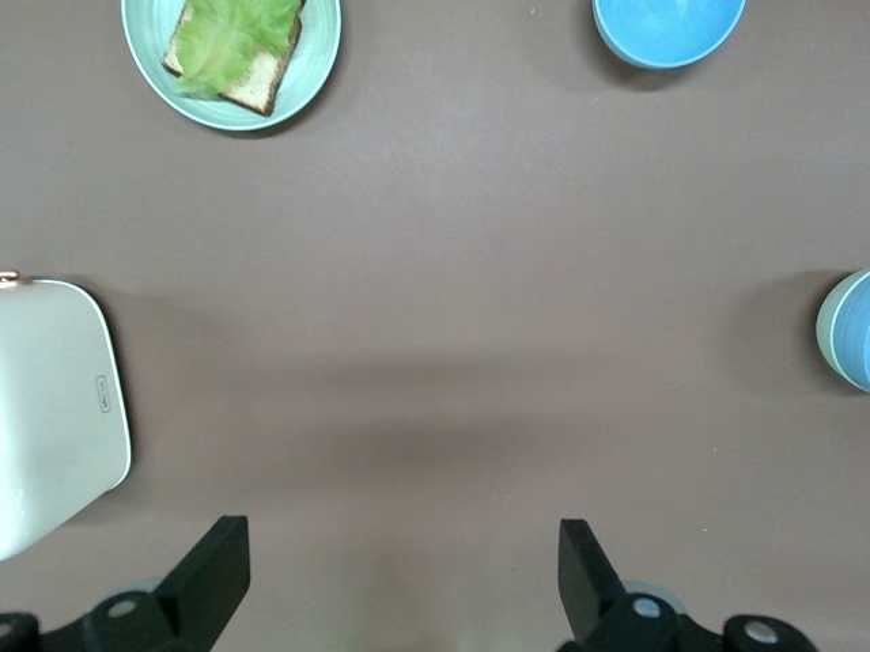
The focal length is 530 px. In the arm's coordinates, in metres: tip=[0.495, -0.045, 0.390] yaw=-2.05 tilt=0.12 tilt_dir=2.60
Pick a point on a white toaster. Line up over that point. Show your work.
White toaster: pixel (48, 408)
Where the gripper would land: (431, 312)
Error right in the picture ≈ -0.329 m
Error up in the picture ≈ -0.056 m
Picture right, in the arm's axes = (cos(yaw), sin(yaw)) = (cos(-2.05), sin(-2.05)) = (-0.461, -0.887)
Picture up, in the arm's axes = (-sin(yaw), cos(yaw)) = (0.887, -0.461)
Move = error right × picture right + error up × picture up = -0.329 × (-0.461, -0.887) + (-0.056) × (0.887, -0.461) = (0.102, 0.318) m
Goal = tip + move = (0.495, -0.045) + (0.102, 0.318) = (0.597, 0.273) m
Length of the move = √(0.102² + 0.318²) = 0.334 m
Lined up before moving (within 0.02 m)? 0.334 ≥ 0.02, so no
